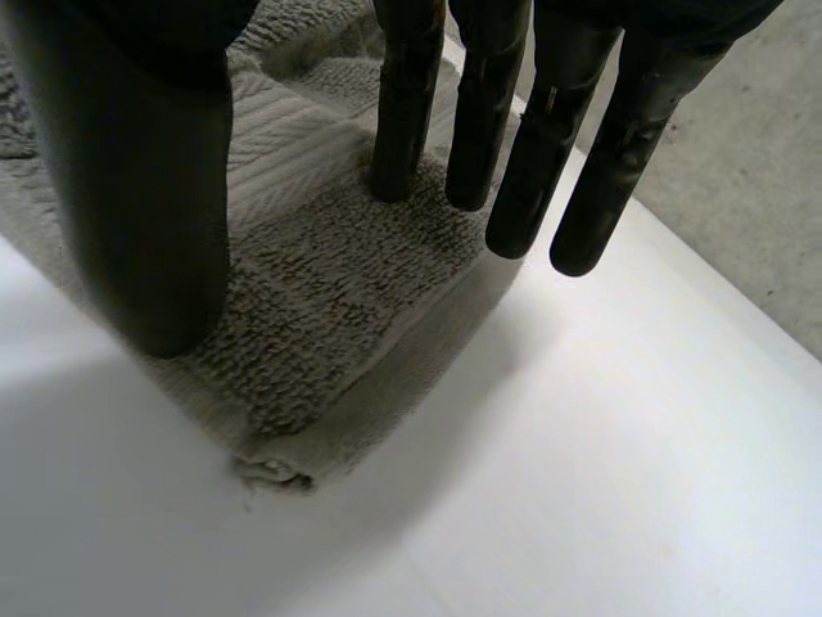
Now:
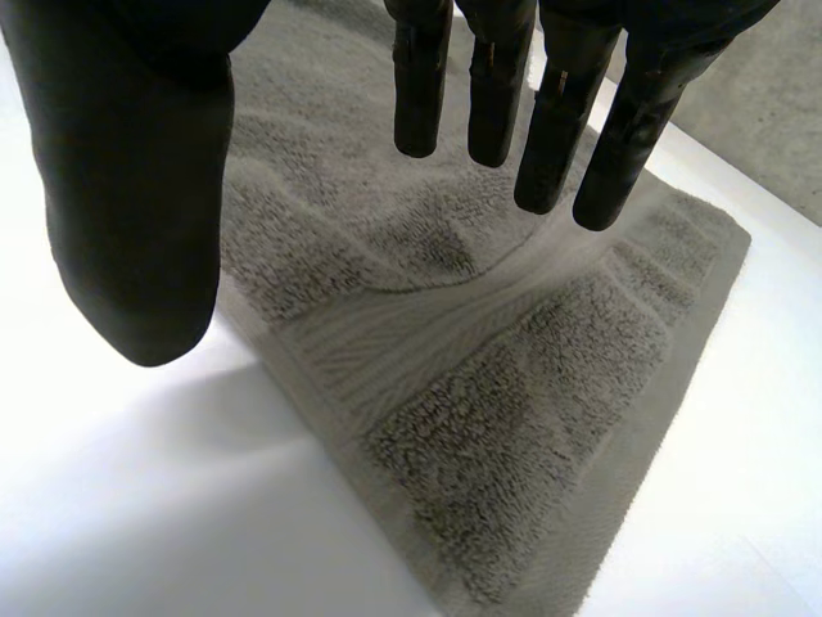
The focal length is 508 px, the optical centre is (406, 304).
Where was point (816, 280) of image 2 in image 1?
[633, 252]
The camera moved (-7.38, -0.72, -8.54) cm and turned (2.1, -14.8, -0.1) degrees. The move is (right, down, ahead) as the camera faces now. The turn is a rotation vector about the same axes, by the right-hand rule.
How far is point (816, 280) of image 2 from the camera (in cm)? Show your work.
In image 1: (633, 252)
Lens distortion: small
With the camera's turn undone = (633, 252) rotated by (-2.1, 14.8, 0.1) degrees = (814, 264)
Parallax in y = 264 − 280 = -16 px
Pixels from centre = 264 − 304 = -40 px
Depth = (focal length × move down − pixels from centre × move ahead) / parallax = (508 × (-0.72) − (-40) × (-8.54)) / (-16) = (-365.76 − 341.6) / (-16) = -707.36 / (-16) = 44.2 cm
